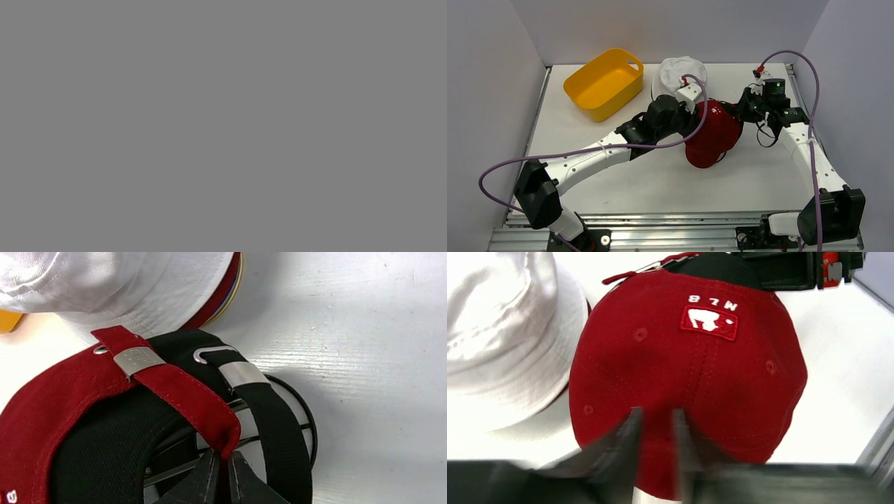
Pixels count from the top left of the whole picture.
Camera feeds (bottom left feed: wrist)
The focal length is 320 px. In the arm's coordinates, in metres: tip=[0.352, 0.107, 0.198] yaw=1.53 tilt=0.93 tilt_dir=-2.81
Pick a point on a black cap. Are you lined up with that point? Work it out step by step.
Black cap: at (97, 452)
Spot straight below the gripper: (305, 425)
Offset right in the picture ≈ -0.038 m
Offset up in the picture ≈ 0.001 m
Picture right, in the arm's axes = (cos(yaw), sin(yaw)) = (cos(1.53), sin(1.53)) = (0.041, 0.999)
Picture up, in the arm's axes = (-sin(yaw), cos(yaw)) = (-0.999, 0.041)
Move = offset right · picture right + offset up · picture up = -0.038 · (0.041, 0.999) + 0.001 · (-0.999, 0.041) = (-0.003, -0.038) m
Goal = tip + move = (0.352, 0.107) + (-0.003, -0.038) = (0.349, 0.069) m
Length of the move = √((-0.003)² + (-0.038)²) = 0.038 m
Lined up (within 0.02 m)? 0.038 ≥ 0.02, so no
